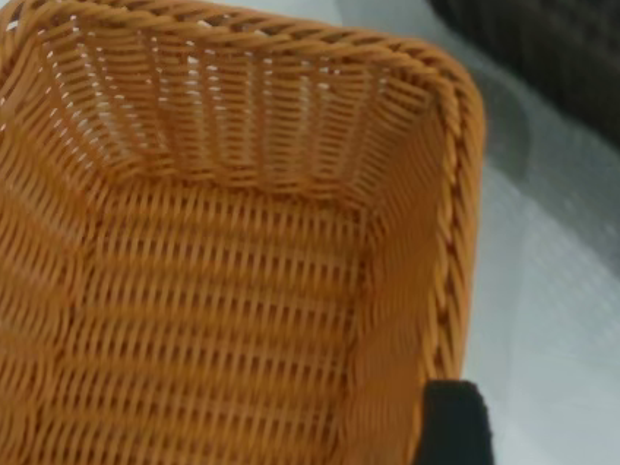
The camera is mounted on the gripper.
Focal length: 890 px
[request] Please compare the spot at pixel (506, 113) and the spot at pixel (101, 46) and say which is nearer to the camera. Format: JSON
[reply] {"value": "spot at pixel (101, 46)"}
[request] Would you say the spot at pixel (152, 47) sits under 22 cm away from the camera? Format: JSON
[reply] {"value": false}
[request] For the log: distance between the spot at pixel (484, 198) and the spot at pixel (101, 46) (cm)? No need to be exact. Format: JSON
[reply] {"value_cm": 18}
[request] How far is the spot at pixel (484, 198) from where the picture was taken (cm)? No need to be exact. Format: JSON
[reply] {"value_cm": 41}
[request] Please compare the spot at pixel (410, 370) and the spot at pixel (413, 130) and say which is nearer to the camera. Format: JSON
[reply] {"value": "spot at pixel (410, 370)"}
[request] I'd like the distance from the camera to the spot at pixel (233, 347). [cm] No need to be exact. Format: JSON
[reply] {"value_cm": 37}
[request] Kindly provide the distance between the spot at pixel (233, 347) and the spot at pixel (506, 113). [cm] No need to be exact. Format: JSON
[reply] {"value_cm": 17}
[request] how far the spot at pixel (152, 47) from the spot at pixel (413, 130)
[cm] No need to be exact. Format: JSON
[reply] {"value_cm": 11}
